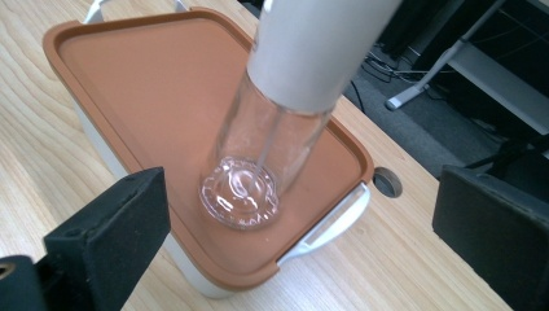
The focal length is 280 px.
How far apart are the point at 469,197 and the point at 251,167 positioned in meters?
0.099

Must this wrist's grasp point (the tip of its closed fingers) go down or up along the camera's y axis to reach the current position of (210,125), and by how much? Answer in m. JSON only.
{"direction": "up", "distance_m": 0.034}

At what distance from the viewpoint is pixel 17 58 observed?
309 mm

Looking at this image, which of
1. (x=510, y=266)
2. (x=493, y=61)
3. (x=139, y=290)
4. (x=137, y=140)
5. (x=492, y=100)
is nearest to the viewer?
(x=510, y=266)

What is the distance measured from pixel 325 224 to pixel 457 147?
176.2cm

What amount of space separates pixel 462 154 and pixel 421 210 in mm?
1509

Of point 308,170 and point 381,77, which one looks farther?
point 381,77

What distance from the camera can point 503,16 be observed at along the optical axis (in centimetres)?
150.7

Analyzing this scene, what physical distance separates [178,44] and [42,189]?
7.00 inches

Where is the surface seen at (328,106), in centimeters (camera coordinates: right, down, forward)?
(2.4, -2.1, 12.1)

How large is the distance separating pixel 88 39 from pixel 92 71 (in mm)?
39

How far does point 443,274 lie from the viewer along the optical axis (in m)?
0.332

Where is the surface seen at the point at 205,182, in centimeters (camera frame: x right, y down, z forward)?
(-4.4, 1.6, 18.0)

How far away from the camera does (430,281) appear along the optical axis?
0.321 meters

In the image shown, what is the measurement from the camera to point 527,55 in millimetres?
1517

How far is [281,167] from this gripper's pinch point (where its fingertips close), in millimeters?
38

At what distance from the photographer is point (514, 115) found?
67.69 inches

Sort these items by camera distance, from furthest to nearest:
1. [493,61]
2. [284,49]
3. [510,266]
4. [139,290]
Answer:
1. [493,61]
2. [139,290]
3. [284,49]
4. [510,266]

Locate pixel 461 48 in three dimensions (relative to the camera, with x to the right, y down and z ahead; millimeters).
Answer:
(1110, -635, 1643)

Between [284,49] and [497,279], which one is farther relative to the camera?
[284,49]

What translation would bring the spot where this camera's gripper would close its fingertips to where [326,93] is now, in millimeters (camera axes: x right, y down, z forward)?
(13, -33, 1)

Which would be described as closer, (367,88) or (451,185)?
(451,185)

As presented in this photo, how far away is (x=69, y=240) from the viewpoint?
0.171ft

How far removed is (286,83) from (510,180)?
1043mm

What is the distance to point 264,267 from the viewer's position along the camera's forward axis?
16.8 centimetres

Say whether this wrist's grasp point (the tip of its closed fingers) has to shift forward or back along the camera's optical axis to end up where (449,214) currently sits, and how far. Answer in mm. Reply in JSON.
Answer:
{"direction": "back", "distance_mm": 29}

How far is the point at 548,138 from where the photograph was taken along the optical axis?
779 mm
